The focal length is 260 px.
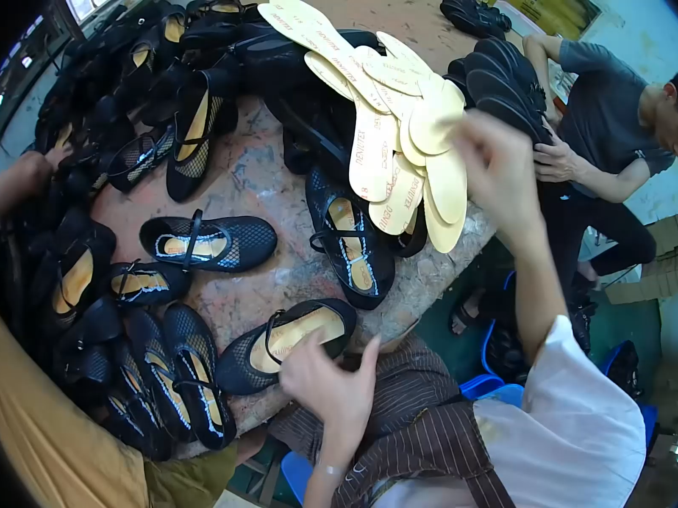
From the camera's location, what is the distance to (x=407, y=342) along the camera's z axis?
0.470 meters

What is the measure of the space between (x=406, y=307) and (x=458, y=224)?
16.1cm

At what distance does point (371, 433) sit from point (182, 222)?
1.590 feet

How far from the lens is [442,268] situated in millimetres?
417

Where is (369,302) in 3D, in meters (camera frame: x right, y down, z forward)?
(0.044, 0.070, 0.372)

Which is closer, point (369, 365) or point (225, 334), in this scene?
point (369, 365)

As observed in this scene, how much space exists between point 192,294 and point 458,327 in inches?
41.51

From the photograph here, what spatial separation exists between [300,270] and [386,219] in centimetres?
18.2

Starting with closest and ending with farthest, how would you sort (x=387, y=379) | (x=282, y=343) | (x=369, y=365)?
(x=369, y=365) < (x=282, y=343) < (x=387, y=379)

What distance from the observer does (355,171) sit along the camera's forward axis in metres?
0.264

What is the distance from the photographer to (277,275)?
0.405m

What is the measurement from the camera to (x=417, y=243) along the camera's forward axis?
0.365m

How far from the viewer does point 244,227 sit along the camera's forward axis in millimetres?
375

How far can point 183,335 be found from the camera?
0.341 metres

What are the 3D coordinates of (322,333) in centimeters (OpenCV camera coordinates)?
(-2.1, 9.8, 31.2)

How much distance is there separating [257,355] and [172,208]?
31.1 cm

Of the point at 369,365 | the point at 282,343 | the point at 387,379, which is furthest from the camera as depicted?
the point at 387,379

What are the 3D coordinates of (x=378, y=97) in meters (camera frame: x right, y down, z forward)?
(0.046, -0.195, 0.280)

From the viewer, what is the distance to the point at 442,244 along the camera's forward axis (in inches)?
11.68

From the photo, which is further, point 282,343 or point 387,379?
point 387,379

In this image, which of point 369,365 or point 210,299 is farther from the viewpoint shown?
point 210,299

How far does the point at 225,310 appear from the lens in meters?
0.395

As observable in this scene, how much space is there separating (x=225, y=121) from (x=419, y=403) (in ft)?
2.025
